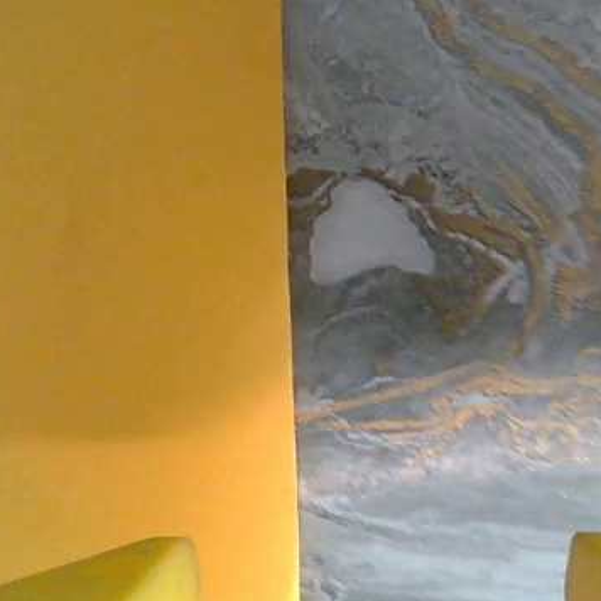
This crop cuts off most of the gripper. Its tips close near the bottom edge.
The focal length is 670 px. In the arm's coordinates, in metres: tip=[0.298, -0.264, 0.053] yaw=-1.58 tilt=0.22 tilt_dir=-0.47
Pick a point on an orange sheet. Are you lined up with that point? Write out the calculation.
Orange sheet: pixel (54, 313)
Where the gripper would land: (361, 459)
Error right in the picture ≈ -0.051 m
Error up in the picture ≈ 0.031 m
Picture right, in the arm's axes = (cos(yaw), sin(yaw)) = (cos(-1.58), sin(-1.58)) = (-0.009, -1.000)
Picture up, in the arm's axes = (-sin(yaw), cos(yaw)) = (1.000, -0.009)
Move = error right × picture right + error up × picture up = -0.051 × (-0.009, -1.000) + 0.031 × (1.000, -0.009) = (0.031, 0.051) m
New position = tip + move = (0.298, -0.264) + (0.031, 0.051) = (0.329, -0.213) m
Distance to move = √(0.031² + 0.051²) = 0.060 m
Lined up (within 0.02 m)? 0.060 ≥ 0.02, so no
